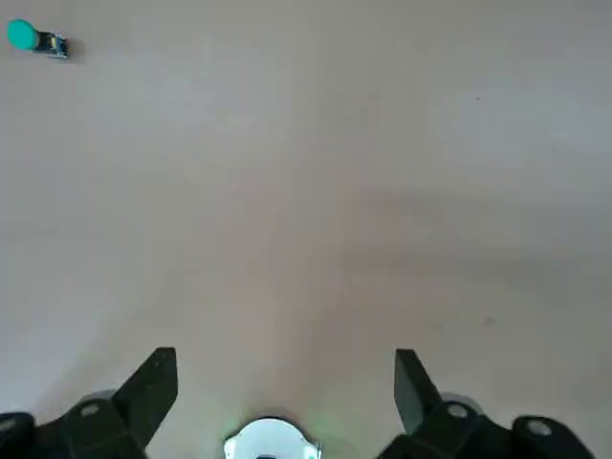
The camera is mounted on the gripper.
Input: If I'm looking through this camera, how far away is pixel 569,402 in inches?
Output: 28.2 inches
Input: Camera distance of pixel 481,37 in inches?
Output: 22.5 inches
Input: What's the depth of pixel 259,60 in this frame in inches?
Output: 23.1 inches
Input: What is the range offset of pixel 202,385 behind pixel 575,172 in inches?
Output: 4.4 inches
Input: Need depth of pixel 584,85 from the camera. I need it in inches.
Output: 22.9 inches
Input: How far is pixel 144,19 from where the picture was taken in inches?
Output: 22.7 inches
